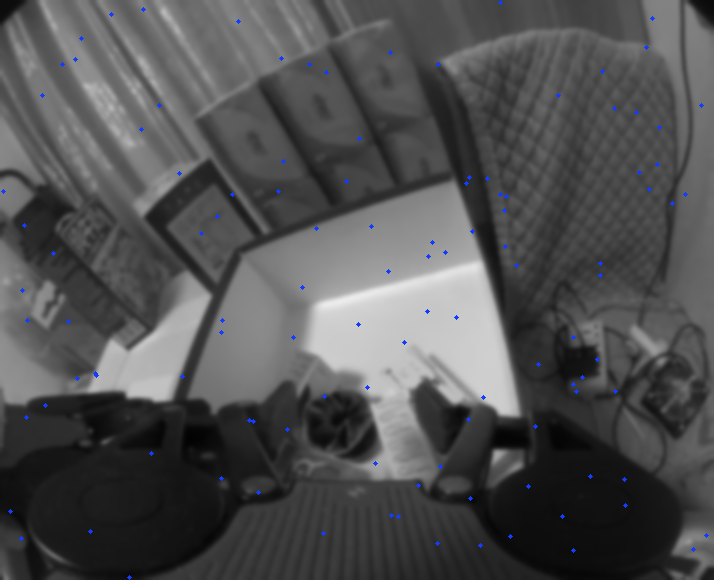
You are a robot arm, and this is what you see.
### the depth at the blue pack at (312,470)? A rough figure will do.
245 mm

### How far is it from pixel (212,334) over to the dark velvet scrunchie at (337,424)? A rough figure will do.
143 mm

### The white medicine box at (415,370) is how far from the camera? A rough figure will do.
271 mm

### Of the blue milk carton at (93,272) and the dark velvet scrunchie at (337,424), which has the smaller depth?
The dark velvet scrunchie

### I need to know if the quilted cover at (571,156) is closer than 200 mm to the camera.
No

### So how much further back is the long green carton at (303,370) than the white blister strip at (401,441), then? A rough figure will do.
61 mm

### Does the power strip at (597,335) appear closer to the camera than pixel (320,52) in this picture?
No

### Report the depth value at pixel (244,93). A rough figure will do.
286 mm

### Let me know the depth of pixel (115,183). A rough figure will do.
1326 mm

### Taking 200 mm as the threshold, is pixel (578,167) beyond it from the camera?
Yes

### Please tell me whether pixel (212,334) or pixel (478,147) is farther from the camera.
Pixel (478,147)

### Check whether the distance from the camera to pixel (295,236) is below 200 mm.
No

